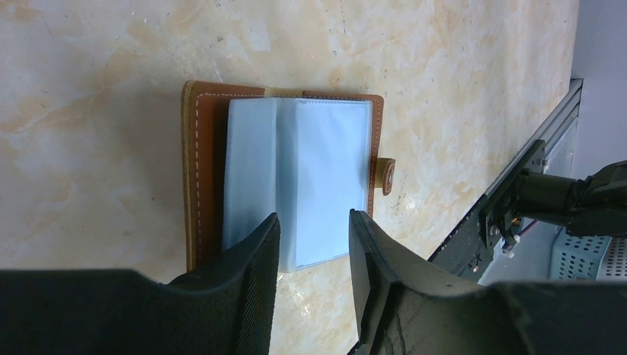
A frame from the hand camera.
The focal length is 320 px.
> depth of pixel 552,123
From where the picture was taken, pixel 552,123 is about 20.4 in away.
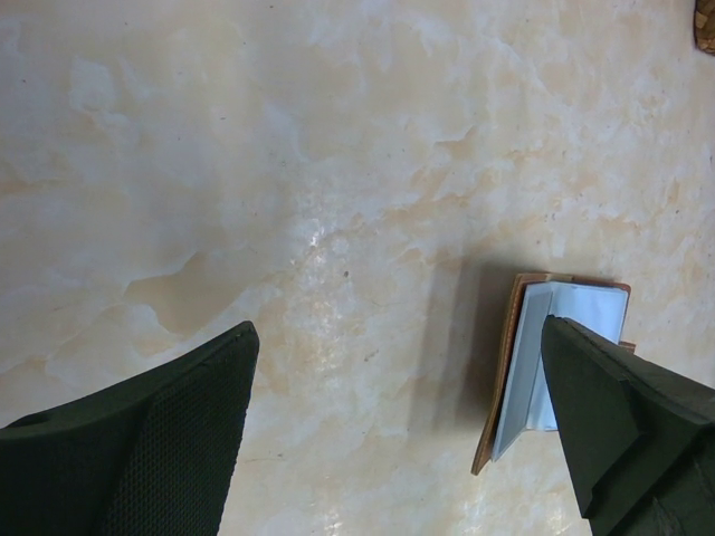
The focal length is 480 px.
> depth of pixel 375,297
From where the picture was taken, pixel 375,297 is about 9.3 in away.
